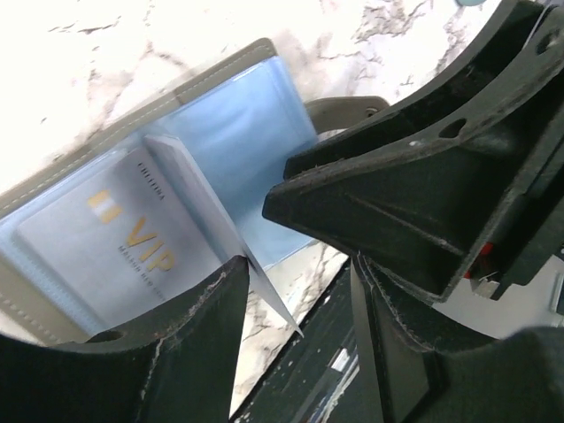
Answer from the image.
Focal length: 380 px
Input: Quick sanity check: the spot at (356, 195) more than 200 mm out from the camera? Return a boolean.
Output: false
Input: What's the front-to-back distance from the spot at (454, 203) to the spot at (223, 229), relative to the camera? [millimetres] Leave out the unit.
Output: 26
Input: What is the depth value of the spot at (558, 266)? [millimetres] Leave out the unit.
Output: 611
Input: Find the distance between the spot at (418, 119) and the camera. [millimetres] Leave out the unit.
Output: 155
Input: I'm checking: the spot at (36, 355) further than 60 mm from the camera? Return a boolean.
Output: false
